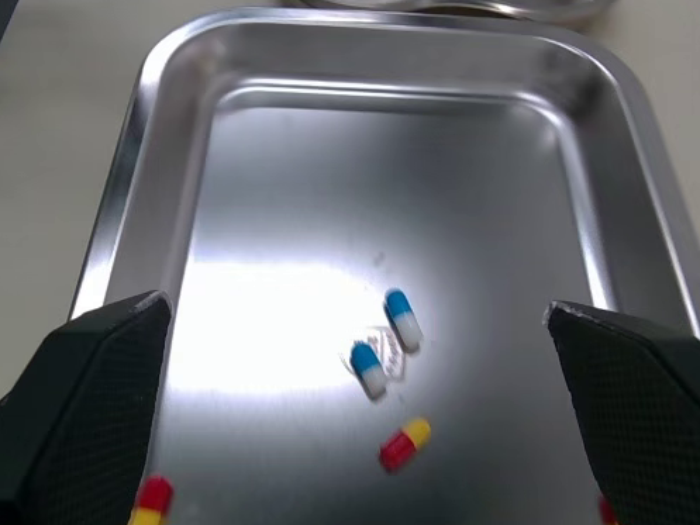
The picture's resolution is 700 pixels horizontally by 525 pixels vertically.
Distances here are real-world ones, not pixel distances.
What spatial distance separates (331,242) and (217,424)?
0.271 feet

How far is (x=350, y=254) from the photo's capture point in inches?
8.63

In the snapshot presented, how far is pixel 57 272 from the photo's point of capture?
0.678 feet

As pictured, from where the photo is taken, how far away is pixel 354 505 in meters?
0.173

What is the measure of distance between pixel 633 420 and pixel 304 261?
15.1 cm

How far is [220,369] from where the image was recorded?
191 mm

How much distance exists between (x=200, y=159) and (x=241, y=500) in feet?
0.461

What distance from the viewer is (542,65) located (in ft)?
0.836

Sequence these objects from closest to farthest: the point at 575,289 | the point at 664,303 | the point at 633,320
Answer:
the point at 633,320, the point at 664,303, the point at 575,289

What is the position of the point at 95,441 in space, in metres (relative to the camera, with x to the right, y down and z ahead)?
(-0.031, 0.022, 0.064)

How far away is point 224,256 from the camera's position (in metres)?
0.214

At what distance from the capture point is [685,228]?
211 millimetres

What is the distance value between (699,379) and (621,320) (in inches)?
0.80

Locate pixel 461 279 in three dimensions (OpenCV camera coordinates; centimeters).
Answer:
(4.3, 0.7, 21.8)

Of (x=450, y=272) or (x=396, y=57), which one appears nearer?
(x=450, y=272)

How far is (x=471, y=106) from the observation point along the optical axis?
26.5cm

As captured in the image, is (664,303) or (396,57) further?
(396,57)

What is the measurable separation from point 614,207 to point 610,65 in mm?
73

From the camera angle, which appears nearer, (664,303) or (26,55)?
(664,303)

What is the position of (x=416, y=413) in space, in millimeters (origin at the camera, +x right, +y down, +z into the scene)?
(23, 52, 190)

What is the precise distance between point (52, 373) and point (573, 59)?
0.254 metres

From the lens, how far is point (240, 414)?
184 millimetres

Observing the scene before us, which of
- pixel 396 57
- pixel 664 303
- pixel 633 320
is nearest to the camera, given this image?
pixel 633 320
